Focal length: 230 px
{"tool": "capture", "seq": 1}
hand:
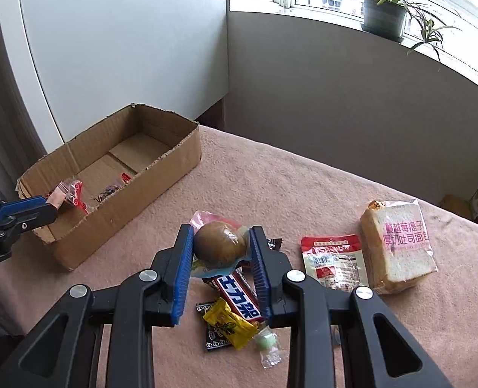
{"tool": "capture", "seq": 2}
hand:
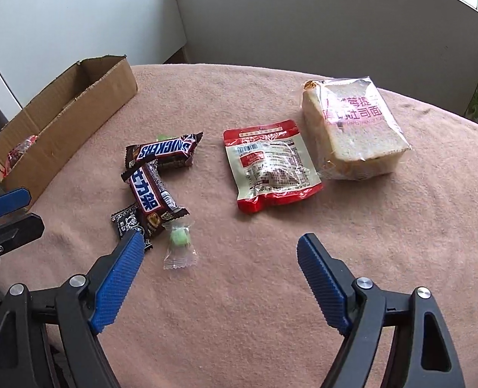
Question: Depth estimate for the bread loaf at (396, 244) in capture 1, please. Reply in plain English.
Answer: The distance between the lens and the bread loaf at (396, 244) in capture 1 is 22.2 centimeters.

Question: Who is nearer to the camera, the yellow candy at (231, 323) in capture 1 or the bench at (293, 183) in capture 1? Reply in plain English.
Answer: Between the yellow candy at (231, 323) in capture 1 and the bench at (293, 183) in capture 1, the one more in the foreground is the yellow candy.

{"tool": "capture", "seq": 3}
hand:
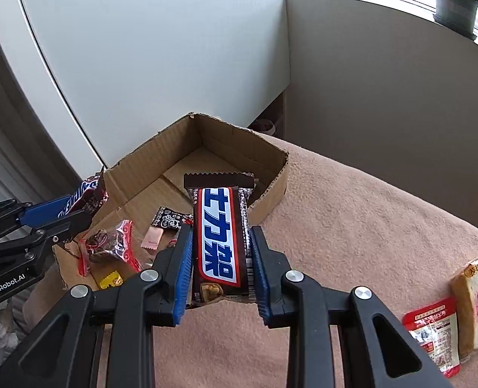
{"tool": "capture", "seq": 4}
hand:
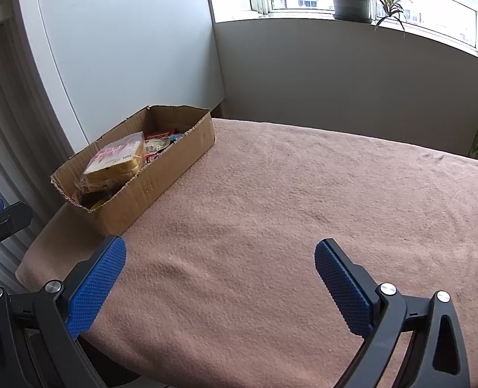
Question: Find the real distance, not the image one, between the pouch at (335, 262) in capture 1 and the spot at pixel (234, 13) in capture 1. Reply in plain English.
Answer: As the crow flies, the pouch at (335, 262) in capture 1 to the spot at pixel (234, 13) in capture 1 is 76.4 centimeters.

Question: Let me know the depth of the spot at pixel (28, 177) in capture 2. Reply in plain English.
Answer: In camera coordinates, the spot at pixel (28, 177) in capture 2 has a depth of 19.5 centimeters.

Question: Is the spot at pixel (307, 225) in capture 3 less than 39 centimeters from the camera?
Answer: Yep

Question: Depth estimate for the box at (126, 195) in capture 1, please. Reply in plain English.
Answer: The distance between the camera and the box at (126, 195) in capture 1 comes out to 24.4 centimeters.

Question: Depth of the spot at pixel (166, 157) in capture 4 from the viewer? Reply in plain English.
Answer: The spot at pixel (166, 157) in capture 4 appears at a camera distance of 30.3 centimeters.

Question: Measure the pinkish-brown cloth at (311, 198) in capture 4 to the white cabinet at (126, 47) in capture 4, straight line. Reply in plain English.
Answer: The segment joining the pinkish-brown cloth at (311, 198) in capture 4 and the white cabinet at (126, 47) in capture 4 has a length of 48.8 centimeters.

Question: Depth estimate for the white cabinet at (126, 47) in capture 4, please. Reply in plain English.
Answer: The white cabinet at (126, 47) in capture 4 has a depth from the camera of 39.8 centimeters.

